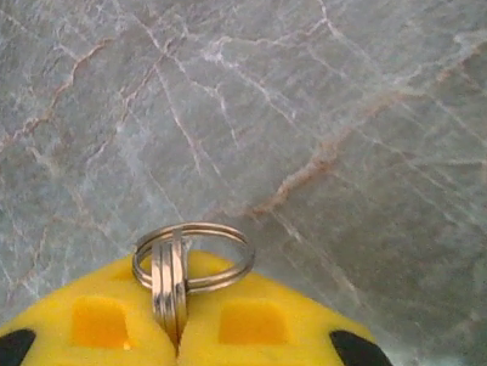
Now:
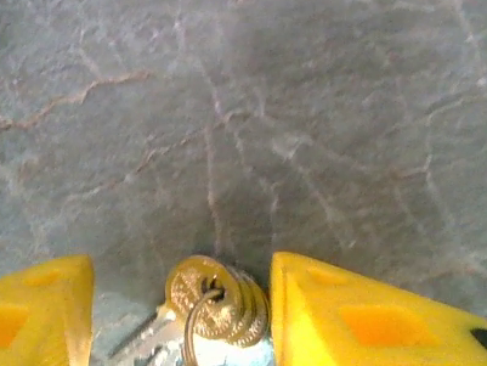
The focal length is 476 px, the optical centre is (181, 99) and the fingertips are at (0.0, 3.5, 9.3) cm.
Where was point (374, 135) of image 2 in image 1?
[273, 10]
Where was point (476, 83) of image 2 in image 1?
out of view
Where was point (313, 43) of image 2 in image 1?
out of view
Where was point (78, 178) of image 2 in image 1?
[88, 143]
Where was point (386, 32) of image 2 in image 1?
out of view
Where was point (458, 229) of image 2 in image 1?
[375, 61]
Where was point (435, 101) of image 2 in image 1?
out of view
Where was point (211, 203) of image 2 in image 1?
[179, 124]
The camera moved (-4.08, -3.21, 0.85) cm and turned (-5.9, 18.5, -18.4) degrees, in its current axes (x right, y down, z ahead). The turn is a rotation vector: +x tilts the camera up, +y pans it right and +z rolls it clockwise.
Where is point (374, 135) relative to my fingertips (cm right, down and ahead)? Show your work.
In image 1: (273, 10)
Lens distortion: small
Without the rotation = (273, 10) rotated by (5.9, -18.5, 18.4) degrees = (152, -30)
Disparity in x = 152 - 374 = -222 px
Pixels from centre = 152 - 181 = -29 px
Depth = (focal length * move right - pixels from centre * move ahead) / disparity = (476 * (-4.08) - (-29) * 0.85) / (-222) = (-1942.08 - (-24.65)) / (-222) = -1917.43 / (-222) = 8.6 cm
Right of the camera = (x - centre x) * depth / focal length = (374 - 181) * 8.6 / 476 = 3.5 cm
Down from the camera = (y - centre y) * depth / focal length = (135 - 99) * 8.6 / 476 = 0.7 cm
From the fingertips = (right, down, depth) - fingertips = (3.5, 0.7, 8.6) - (0.0, 3.5, 9.3) = (3.5, -2.8, -0.7) cm
Is that point where the fingertips would close? no
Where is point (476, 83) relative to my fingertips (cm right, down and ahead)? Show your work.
In image 1: out of view, so can't triangulate
Estimated depth ~ 8.1 cm
Right of the camera = (x - centre x) * depth / focal length = (476 - 181) * 8.1 / 476 = 5.0 cm
Down from the camera = (y - centre y) * depth / focal length = (83 - 99) * 8.1 / 476 = -0.3 cm
From the fingertips = (right, down, depth) - fingertips = (5.0, -0.3, 8.1) - (0.0, 3.5, 9.3) = (5.0, -3.8, -1.2) cm
Is that point where the fingertips would close? no
